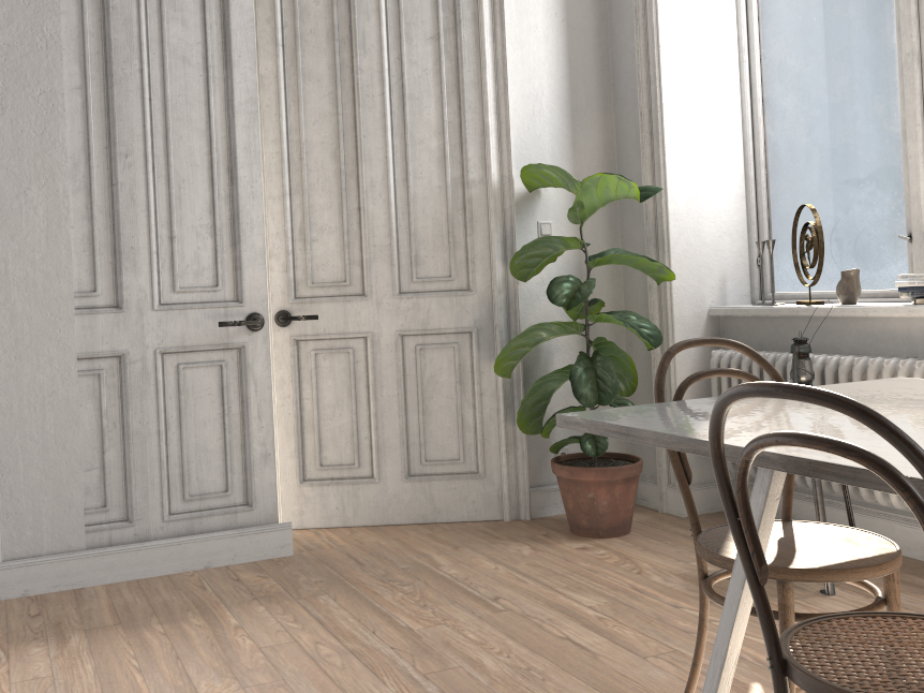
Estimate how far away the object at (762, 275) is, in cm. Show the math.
Edges: (766, 239), (766, 302)
True size: about 27.8 cm
Size in pixels = 302 - 239 = 63 px
Focal length: about 950 px
Depth = focal length * true size / size in pixels = 950 * 27.8 / 63 = 419.2 cm
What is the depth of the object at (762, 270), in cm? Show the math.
Edges: (766, 239), (765, 302)
True size: about 28.8 cm
Size in pixels = sqrt((766 - 765)^2 + (302 - 239)^2) = 63 px
Depth = focal length * true size / size in pixels = 950 * 28.8 / 63 = 434.3 cm
